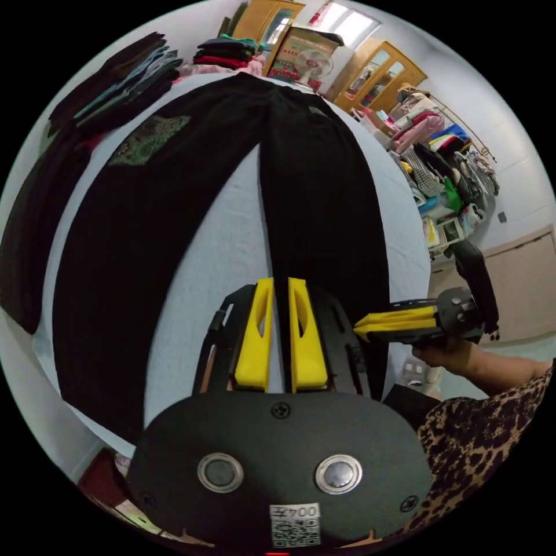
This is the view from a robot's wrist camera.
Quick one: depth of pixel (391,356)? Tell me briefly.
Pixel (391,356) has a depth from the camera of 259 mm.
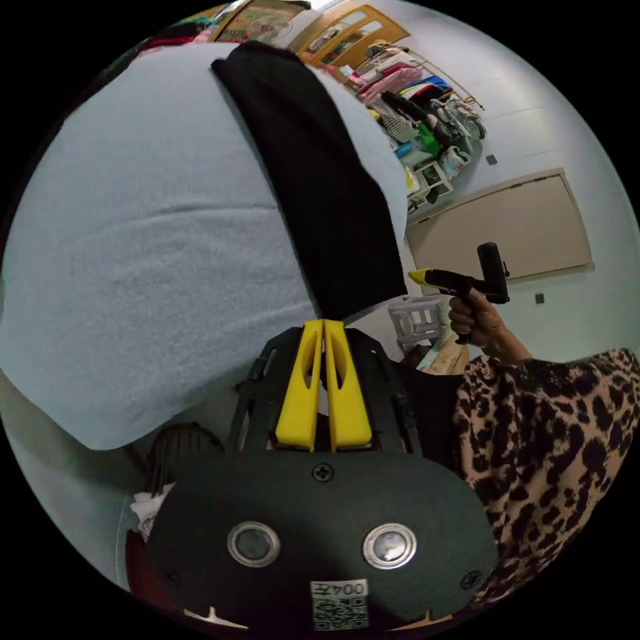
Quick one: depth of pixel (304,176)? Tell me briefly.
Pixel (304,176) has a depth from the camera of 227 mm.
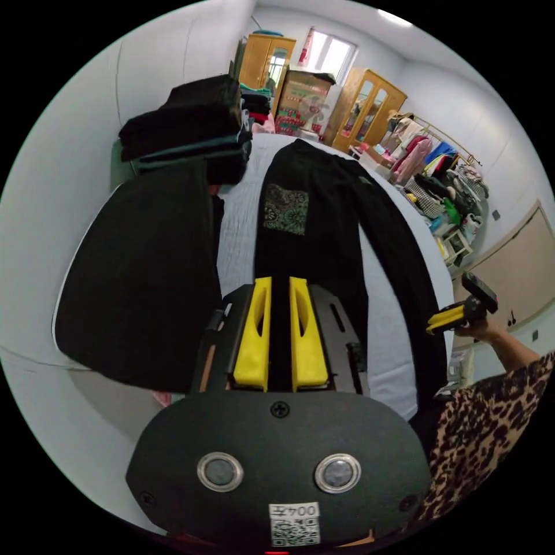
Quick one: depth of pixel (236,259)? Tell me briefly.
Pixel (236,259) has a depth from the camera of 324 mm.
